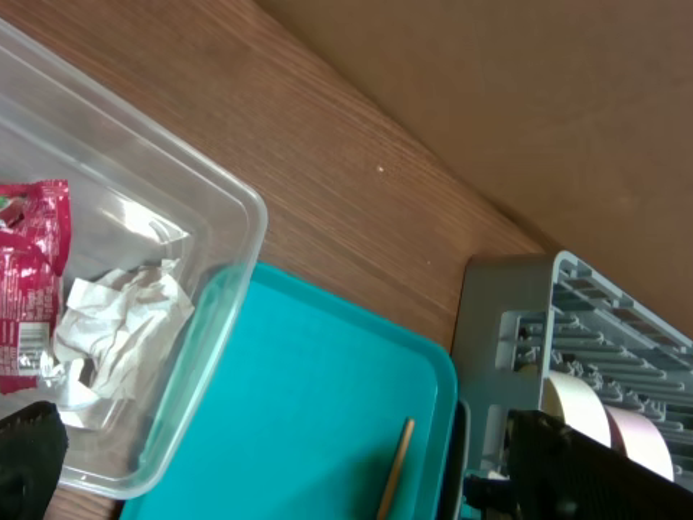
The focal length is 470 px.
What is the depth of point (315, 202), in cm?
44.5
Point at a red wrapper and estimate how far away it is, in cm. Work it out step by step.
Position in the image: (6, 305)
Edges: (3, 393), (10, 186)
Size in pixels = √((10 − 3)² + (393 − 186)²) = 207 px
Physical size ≈ 12.5 cm
Depth = focal length × physical size / size in pixels = 470 × 12.5 / 207 = 28.4 cm
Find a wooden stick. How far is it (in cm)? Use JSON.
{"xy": [410, 421], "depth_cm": 47.0}
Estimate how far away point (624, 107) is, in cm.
39.5
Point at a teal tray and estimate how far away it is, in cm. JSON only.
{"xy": [327, 374], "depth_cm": 42.7}
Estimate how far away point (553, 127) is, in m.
0.44
